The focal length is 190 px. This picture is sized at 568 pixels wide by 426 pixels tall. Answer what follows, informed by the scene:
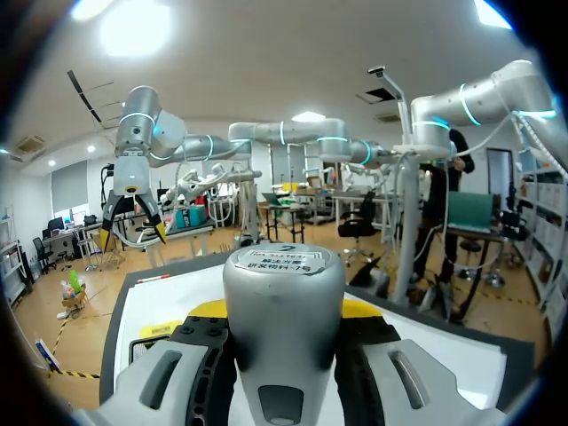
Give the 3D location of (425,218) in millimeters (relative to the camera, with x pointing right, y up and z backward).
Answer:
(820, 6, -913)

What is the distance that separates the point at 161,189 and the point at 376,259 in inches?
186.52

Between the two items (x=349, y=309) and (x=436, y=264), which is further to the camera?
(x=436, y=264)

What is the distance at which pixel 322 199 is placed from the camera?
484.6cm

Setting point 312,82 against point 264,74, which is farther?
point 312,82

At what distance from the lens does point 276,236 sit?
3034 millimetres

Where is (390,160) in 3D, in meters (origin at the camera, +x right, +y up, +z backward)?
(0.554, 0.324, -0.877)

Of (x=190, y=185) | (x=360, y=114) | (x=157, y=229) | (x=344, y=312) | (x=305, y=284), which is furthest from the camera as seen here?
(x=360, y=114)

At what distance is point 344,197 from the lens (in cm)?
335.2

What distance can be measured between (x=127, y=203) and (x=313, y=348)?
506.8 cm

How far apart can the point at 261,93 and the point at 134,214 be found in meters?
3.991

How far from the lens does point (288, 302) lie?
59 millimetres

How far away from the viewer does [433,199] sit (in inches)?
31.91

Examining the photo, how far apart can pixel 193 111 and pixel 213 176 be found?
2.367 meters

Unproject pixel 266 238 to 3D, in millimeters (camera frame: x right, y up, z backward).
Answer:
(-310, -260, -2613)

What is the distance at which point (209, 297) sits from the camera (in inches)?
18.27

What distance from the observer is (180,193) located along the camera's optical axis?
1.474m

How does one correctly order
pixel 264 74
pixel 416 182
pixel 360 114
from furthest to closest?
pixel 360 114
pixel 264 74
pixel 416 182

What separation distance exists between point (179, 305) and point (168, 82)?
281.9 cm

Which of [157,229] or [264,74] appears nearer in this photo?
[157,229]

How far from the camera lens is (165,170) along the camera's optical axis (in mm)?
4066

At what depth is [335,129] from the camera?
65.6 cm

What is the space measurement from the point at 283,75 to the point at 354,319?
9.716 ft
